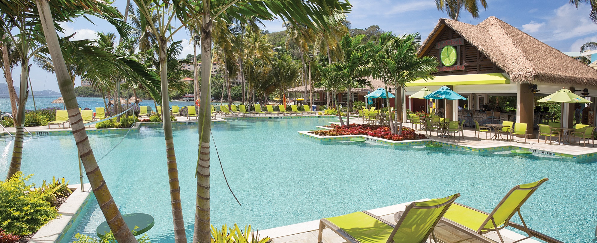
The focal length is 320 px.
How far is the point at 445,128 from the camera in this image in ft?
40.4

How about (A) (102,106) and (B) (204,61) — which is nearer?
(B) (204,61)

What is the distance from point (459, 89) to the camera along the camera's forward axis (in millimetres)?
15391

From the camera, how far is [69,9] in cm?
388

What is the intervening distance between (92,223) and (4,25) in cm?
290

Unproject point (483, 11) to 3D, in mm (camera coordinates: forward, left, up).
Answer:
(25969, -14839, 8860)

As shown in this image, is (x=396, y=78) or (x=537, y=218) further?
(x=396, y=78)

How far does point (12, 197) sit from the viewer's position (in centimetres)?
389

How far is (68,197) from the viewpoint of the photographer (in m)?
5.16

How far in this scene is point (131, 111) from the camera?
20.2 meters

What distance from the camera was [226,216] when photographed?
5168 millimetres

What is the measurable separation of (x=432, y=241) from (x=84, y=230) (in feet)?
15.2

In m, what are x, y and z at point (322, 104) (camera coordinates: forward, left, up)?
(33.03, -2.44, 1.76)

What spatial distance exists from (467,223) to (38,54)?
246 inches

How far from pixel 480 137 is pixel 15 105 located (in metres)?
20.4

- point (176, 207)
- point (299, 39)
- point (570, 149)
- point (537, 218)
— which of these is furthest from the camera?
point (299, 39)

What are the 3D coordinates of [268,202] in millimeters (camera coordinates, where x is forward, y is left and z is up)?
(5820, 538, -1451)

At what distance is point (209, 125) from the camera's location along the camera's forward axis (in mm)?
2346

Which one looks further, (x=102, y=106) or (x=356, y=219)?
(x=102, y=106)

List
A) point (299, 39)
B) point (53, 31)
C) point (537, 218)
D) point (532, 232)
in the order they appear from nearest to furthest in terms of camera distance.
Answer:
point (53, 31) → point (532, 232) → point (537, 218) → point (299, 39)

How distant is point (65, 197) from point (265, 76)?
26058mm

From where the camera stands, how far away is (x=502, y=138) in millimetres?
11875

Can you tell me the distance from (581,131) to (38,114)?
24.4 meters
